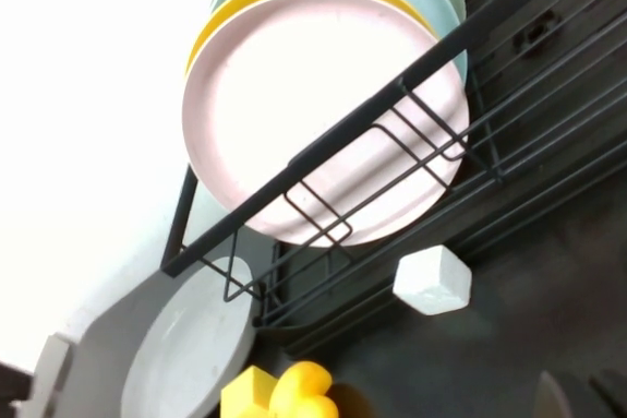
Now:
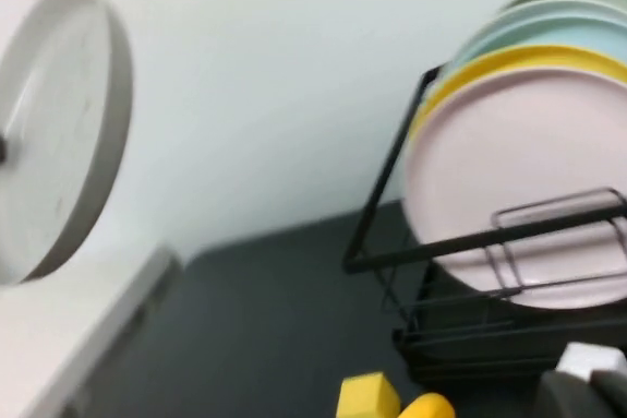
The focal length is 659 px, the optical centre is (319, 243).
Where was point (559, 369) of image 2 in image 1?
[397, 290]
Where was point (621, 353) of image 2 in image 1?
[441, 249]
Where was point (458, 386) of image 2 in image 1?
[328, 346]
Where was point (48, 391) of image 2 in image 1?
out of view
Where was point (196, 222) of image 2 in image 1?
[78, 297]
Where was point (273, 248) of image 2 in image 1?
[149, 291]
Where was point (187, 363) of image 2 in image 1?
out of view
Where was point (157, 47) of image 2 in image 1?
out of view
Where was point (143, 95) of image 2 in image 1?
out of view
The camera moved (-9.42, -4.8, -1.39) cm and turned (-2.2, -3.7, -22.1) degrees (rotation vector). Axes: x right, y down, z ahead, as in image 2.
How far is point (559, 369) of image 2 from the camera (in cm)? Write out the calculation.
Match in image 1: (397, 290)
Lens distortion: small
With the camera's turn undone = (397, 290) rotated by (2.2, 3.7, 22.1) degrees = (420, 300)
Disparity in x = 420 - 559 = -139 px
Pixels from centre = 420 - 319 = 101 px
Depth = (focal length * move right - pixels from centre * move ahead) / disparity = (659 * (-9.42) - 101 * (-1.39)) / (-139) = (-6207.78 - (-140.39)) / (-139) = -6067.39 / (-139) = 43.7 cm
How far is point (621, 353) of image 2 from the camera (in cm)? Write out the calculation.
Match in image 1: (441, 249)
Lens distortion: small
With the camera's turn undone = (441, 249) rotated by (2.2, 3.7, 22.1) degrees = (478, 278)
Disparity in x = 478 - 621 = -143 px
Pixels from centre = 478 - 319 = 159 px
Depth = (focal length * move right - pixels from centre * move ahead) / disparity = (659 * (-9.42) - 159 * (-1.39)) / (-143) = (-6207.78 - (-221.01)) / (-143) = -5986.77 / (-143) = 41.9 cm
